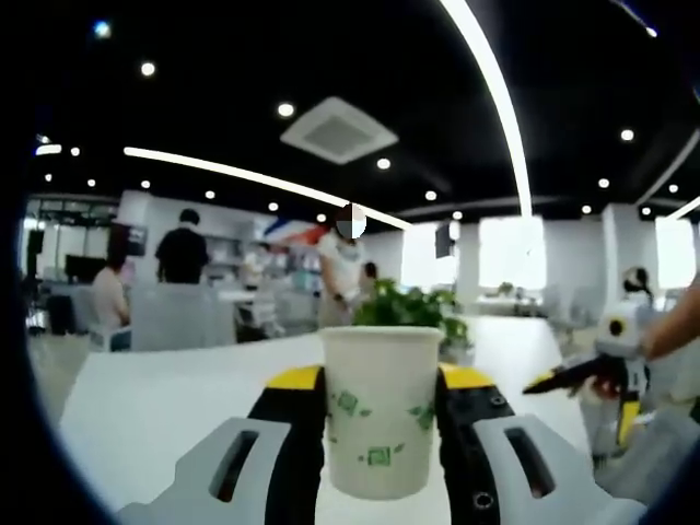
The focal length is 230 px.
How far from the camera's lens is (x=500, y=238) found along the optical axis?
4.886 metres

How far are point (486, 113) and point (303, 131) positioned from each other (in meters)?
1.996

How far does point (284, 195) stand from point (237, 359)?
5.062 metres

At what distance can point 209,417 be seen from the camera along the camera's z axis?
0.331 meters

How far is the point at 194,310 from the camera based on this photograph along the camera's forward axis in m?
0.747

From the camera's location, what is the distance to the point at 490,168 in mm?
3139

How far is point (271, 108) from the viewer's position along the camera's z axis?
193.6 centimetres

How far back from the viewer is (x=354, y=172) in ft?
12.745

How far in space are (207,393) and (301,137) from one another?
96.32 inches

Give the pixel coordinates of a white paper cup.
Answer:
[381, 407]

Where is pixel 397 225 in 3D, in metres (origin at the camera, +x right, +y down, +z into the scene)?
(0.641, -1.169, 6.211)

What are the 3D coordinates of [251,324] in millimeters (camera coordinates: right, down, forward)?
(-1433, 642, 2397)

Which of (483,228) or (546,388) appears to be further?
(483,228)

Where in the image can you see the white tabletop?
[164, 399]

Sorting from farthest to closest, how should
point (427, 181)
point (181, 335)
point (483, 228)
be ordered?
1. point (483, 228)
2. point (427, 181)
3. point (181, 335)

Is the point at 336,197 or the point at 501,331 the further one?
the point at 336,197

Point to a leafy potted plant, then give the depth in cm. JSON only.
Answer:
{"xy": [410, 312], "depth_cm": 68.3}

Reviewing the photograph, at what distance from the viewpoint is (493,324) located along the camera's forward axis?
143.9 cm

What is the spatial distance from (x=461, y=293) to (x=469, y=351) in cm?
498.2

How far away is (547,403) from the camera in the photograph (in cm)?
39.9
